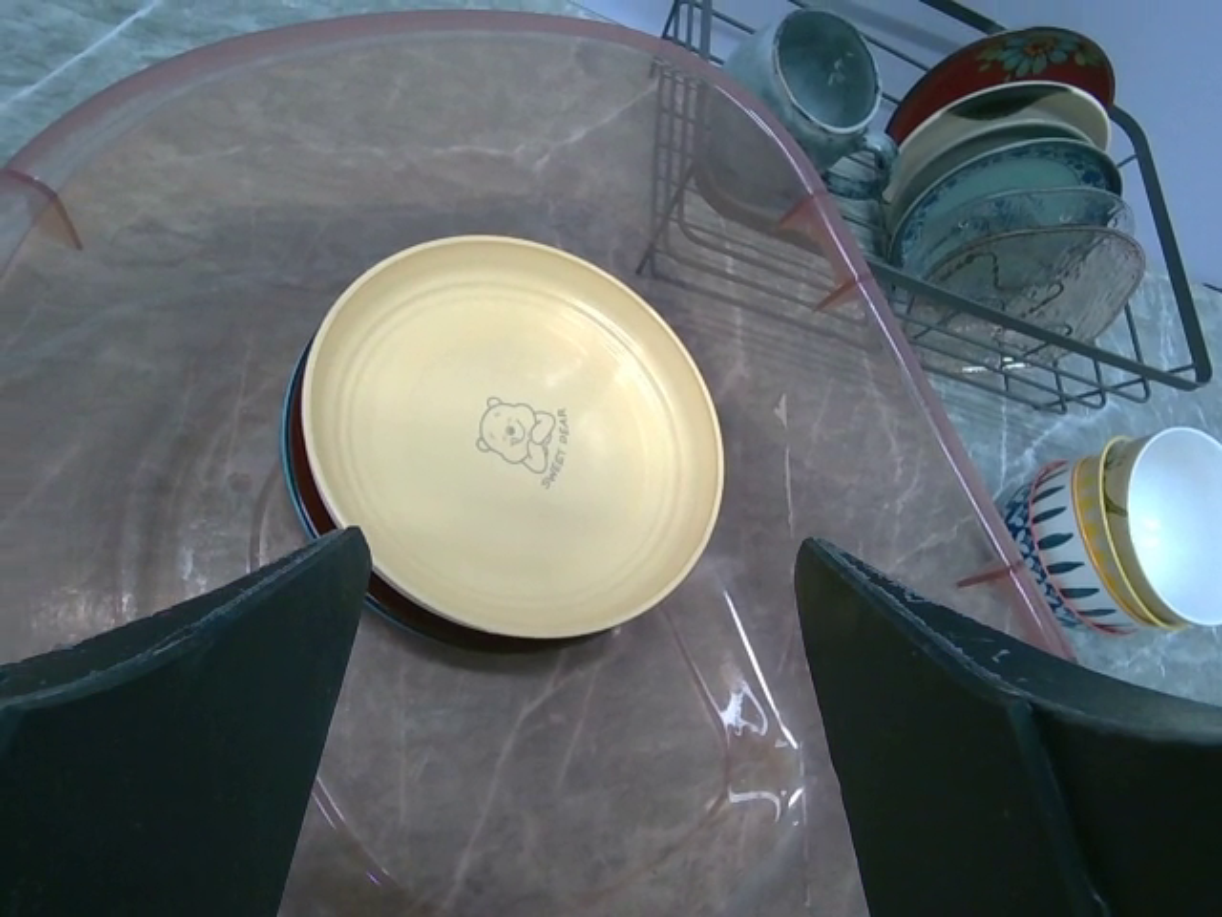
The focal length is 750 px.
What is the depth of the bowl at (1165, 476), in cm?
43.5
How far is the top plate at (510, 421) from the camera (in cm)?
33.5
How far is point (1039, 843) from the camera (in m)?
0.065
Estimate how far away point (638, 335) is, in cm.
39.8
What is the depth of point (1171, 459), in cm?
44.1
